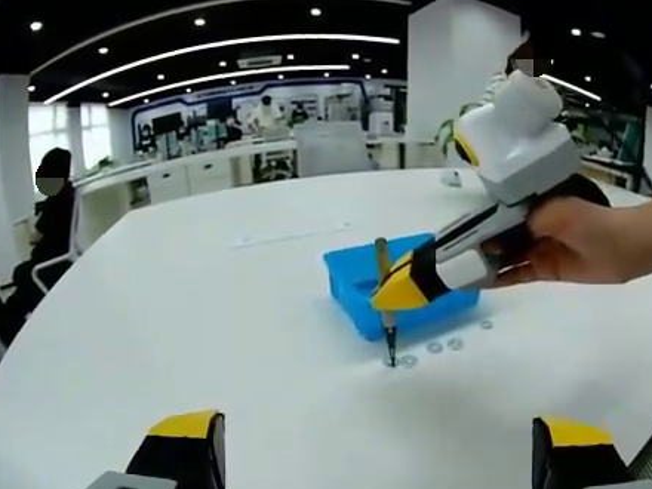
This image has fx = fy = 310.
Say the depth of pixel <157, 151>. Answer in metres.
around 4.490 m
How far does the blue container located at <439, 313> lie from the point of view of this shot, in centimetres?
around 32.3 cm
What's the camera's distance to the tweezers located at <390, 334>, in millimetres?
around 256 mm
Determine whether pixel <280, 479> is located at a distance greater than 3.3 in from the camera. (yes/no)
yes
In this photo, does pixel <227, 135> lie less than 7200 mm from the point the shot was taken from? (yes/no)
yes
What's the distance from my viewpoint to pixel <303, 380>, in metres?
around 0.265 m
